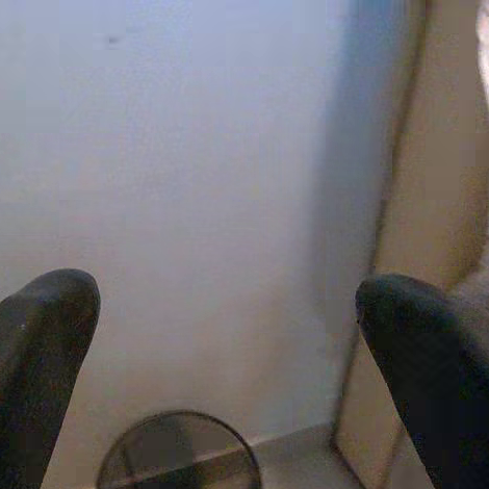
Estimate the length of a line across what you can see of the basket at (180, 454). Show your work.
Physical size ≈ 26.8 cm
Endpoints: (106, 454), (253, 454)
Size in pixels = 253 - 106 = 147 px
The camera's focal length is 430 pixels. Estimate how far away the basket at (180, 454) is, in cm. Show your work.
Depth = focal length * physical size / size in pixels = 430 * 26.8 / 147 = 78.4 cm
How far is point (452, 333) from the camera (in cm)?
7.2
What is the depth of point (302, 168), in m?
0.578
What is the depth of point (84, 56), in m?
0.436
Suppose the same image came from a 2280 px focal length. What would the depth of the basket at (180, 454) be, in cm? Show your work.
Depth = focal length * physical size / size in pixels = 2280 * 26.8 / 147 = 415.7 cm
